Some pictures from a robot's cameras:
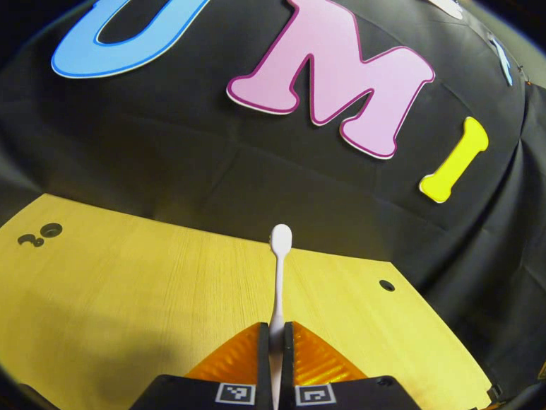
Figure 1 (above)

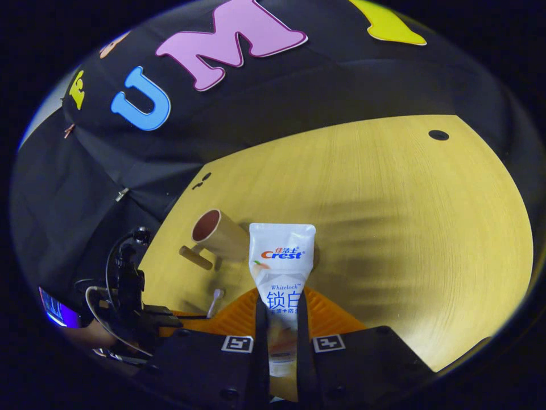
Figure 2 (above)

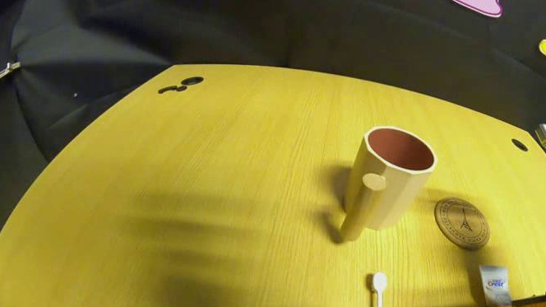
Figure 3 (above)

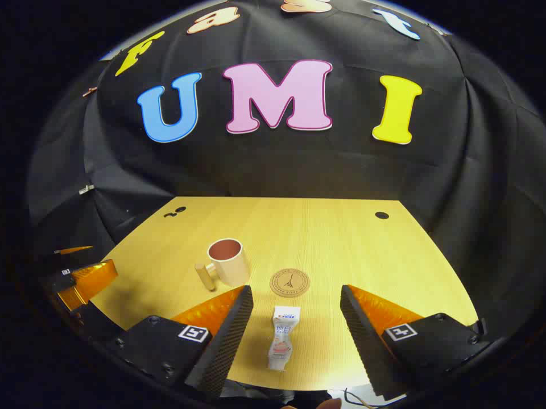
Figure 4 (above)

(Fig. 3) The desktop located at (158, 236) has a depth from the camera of 26.1 cm.
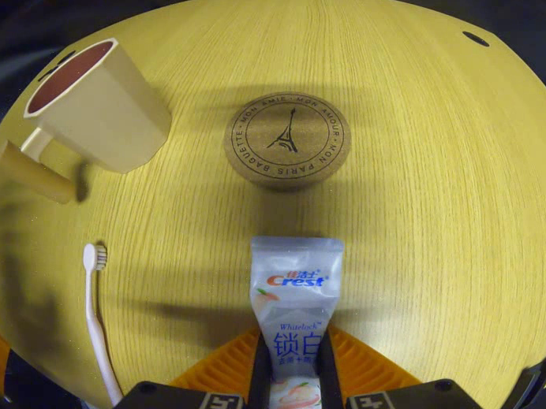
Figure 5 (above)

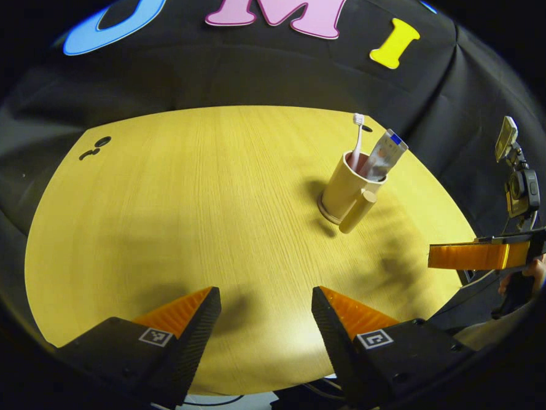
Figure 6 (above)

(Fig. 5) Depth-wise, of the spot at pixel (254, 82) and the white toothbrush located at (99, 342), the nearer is the white toothbrush located at (99, 342).
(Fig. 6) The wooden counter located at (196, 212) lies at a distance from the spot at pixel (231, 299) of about 15.6 cm.
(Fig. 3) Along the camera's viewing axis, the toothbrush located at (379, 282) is 20.7 cm out.
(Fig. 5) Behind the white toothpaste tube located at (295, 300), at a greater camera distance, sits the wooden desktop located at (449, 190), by 3.6 cm.
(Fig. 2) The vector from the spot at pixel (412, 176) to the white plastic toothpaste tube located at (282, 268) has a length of 30.2 cm.
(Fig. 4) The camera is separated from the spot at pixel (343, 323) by 23.9 cm.
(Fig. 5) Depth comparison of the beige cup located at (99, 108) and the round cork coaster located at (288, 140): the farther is the round cork coaster.
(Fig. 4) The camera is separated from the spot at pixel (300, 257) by 42.8 cm.
